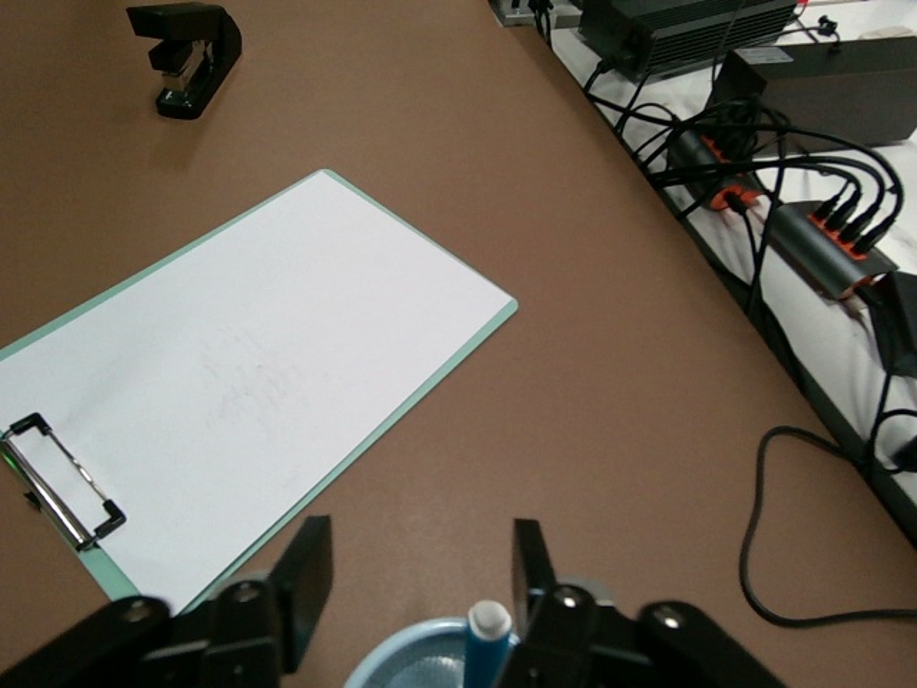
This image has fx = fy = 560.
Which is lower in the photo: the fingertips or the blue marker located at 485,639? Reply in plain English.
The blue marker located at 485,639 is lower in the photo.
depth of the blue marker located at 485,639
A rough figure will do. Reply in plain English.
Roughly 186 millimetres.
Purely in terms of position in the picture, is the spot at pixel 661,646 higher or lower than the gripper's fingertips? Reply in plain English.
In the picture, the spot at pixel 661,646 appears lower than the gripper's fingertips.
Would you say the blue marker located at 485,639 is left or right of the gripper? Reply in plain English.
right
